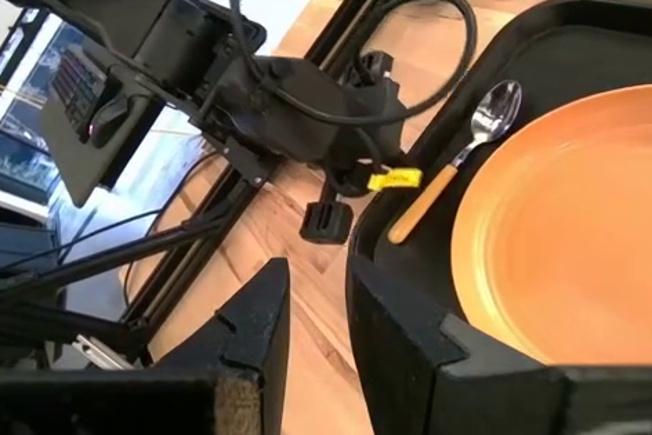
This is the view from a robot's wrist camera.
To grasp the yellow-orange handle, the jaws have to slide right.
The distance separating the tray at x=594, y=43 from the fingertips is 45 centimeters.
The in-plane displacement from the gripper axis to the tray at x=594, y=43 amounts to 28 centimeters to the right and 5 centimeters up.
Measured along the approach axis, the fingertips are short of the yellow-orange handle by 33 centimeters.
